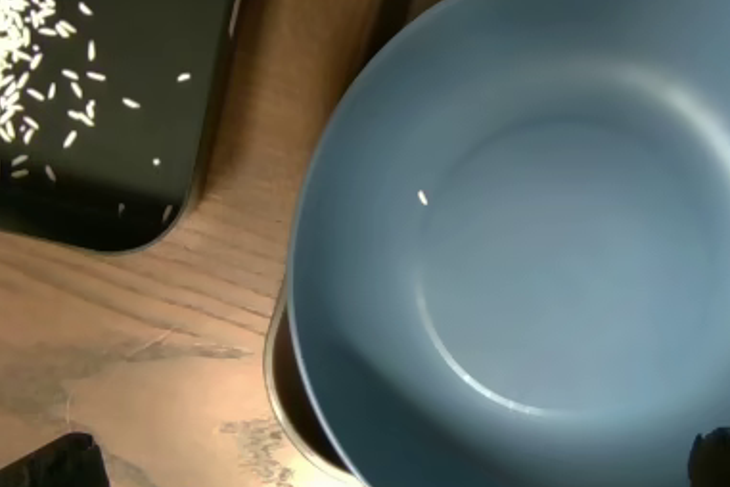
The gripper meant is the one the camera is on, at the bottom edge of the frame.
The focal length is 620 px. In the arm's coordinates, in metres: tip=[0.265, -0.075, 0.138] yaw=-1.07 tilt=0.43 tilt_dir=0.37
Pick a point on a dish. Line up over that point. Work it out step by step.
Dish: pixel (422, 196)
Going straight down, the gripper lands at: (371, 324)
Offset right in the image ≈ 0.019 m
Offset up in the image ≈ 0.048 m
Image right, in the arm's axes = (cos(yaw), sin(yaw)) = (cos(-1.07), sin(-1.07)) = (0.480, -0.877)
Image up, in the arm's axes = (-sin(yaw), cos(yaw)) = (0.877, 0.480)
Move = offset right * image right + offset up * image up = 0.019 * (0.480, -0.877) + 0.048 * (0.877, 0.480) = (0.051, 0.006) m
New position = tip + move = (0.265, -0.075) + (0.051, 0.006) = (0.316, -0.069) m
Distance to move = sqrt(0.051^2 + 0.006^2) = 0.051 m
Lined up before the move (within 0.02 m)? 0.051 >= 0.02, so no
